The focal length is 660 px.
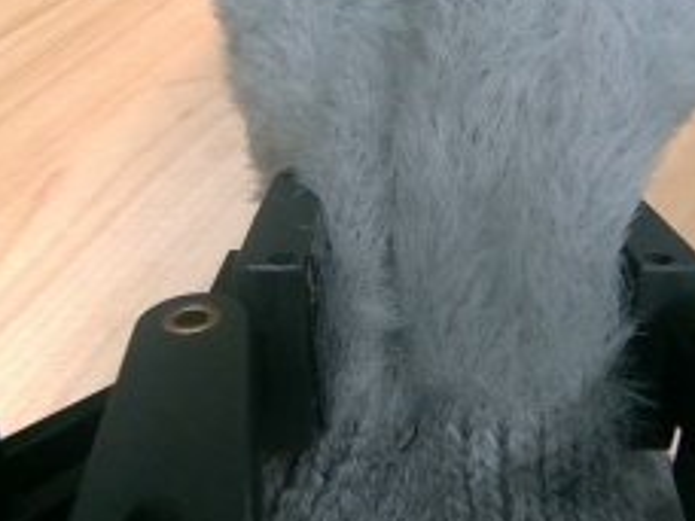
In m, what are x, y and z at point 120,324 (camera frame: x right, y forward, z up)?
(-0.064, 0.195, -0.018)

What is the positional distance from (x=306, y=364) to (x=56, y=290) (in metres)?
0.14

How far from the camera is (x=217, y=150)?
0.22 meters

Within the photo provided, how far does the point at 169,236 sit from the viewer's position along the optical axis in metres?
0.20

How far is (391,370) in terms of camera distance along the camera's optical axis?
0.09m

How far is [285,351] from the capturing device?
0.08m

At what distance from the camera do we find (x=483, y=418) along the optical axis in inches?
3.39

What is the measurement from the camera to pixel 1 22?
0.23 m

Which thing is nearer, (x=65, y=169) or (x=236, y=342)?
(x=236, y=342)

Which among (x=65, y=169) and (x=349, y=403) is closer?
(x=349, y=403)

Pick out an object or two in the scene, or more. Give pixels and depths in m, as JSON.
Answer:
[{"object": "mitten", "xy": [483, 89], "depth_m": 0.088}]

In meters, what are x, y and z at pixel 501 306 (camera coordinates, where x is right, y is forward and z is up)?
(0.020, 0.086, -0.006)

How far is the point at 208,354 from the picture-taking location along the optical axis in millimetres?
71

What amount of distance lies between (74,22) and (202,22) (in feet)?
0.14

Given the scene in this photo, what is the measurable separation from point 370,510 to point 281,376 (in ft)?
0.07

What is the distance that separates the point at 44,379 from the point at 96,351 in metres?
0.01

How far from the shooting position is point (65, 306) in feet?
0.64

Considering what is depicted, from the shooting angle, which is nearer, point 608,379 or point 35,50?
point 608,379
